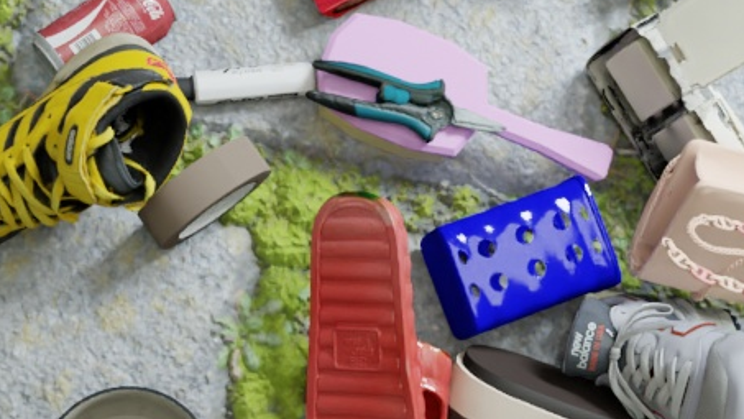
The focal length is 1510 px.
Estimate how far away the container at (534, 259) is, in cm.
108.8
